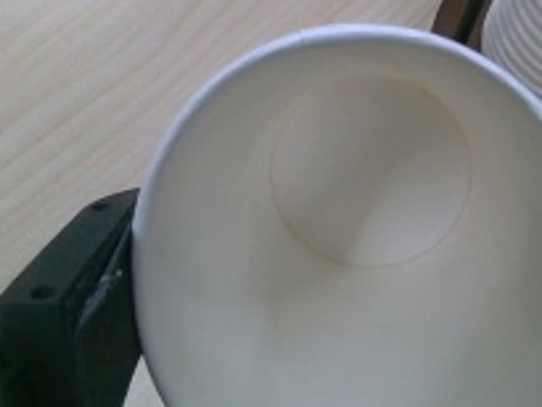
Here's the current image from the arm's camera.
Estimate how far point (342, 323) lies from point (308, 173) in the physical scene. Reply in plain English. The vector from point (308, 173) to point (342, 323) has a length of 0.032 metres.
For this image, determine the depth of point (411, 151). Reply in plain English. Point (411, 151) has a depth from the camera of 0.112 metres.
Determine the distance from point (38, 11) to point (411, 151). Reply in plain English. The distance separating point (38, 11) and point (411, 151) is roughly 0.197 metres.
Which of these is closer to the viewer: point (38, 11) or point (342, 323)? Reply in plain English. Point (38, 11) and point (342, 323) differ in depth, and the closer of them is point (342, 323).
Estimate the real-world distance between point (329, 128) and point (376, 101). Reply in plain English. The real-world distance between point (329, 128) and point (376, 101) is approximately 0.011 metres.
